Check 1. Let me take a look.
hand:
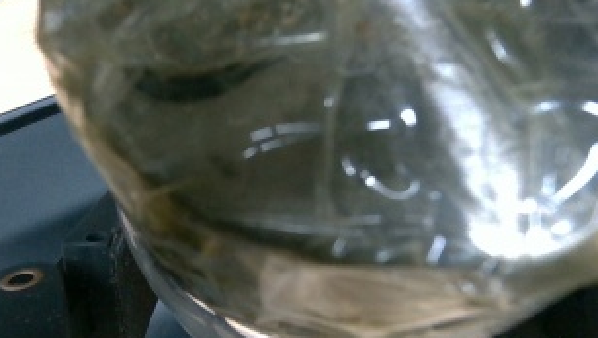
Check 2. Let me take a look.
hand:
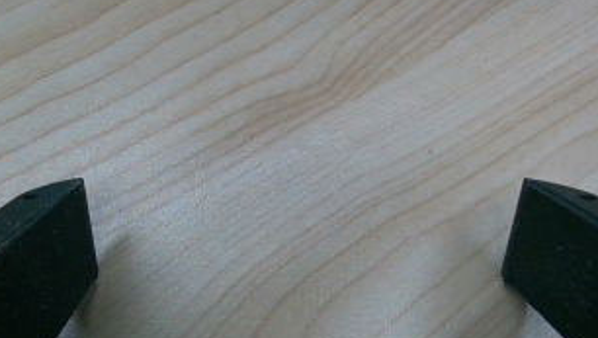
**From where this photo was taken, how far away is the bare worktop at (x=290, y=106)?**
11.5 cm

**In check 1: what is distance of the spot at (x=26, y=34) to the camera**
26.7 cm

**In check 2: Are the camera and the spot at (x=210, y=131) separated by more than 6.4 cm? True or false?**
true

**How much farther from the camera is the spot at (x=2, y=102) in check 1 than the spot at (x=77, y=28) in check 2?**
10.8 cm

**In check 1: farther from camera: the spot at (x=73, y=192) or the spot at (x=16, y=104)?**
the spot at (x=16, y=104)

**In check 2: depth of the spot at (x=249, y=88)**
11.7 cm

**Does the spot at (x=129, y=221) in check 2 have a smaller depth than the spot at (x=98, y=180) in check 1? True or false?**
true

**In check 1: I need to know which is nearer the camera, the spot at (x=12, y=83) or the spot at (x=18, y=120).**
the spot at (x=18, y=120)

